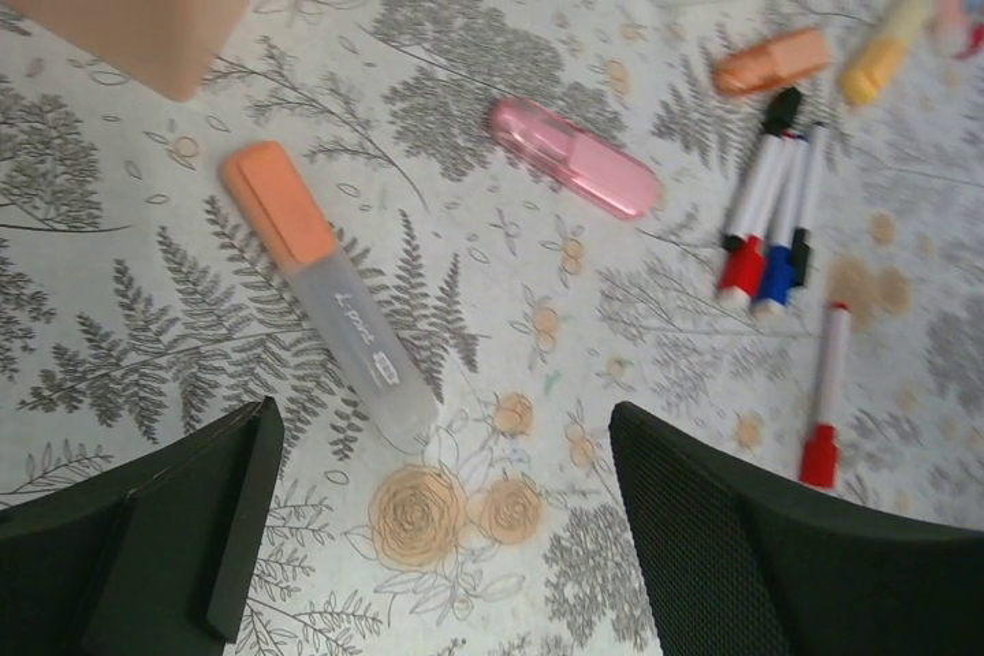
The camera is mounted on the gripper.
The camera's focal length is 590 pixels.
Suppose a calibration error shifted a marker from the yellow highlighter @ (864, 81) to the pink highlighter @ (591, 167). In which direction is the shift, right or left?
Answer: left
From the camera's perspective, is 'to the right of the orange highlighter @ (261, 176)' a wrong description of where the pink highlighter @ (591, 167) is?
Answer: no
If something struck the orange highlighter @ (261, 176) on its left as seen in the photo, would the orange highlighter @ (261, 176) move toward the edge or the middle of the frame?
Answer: the middle
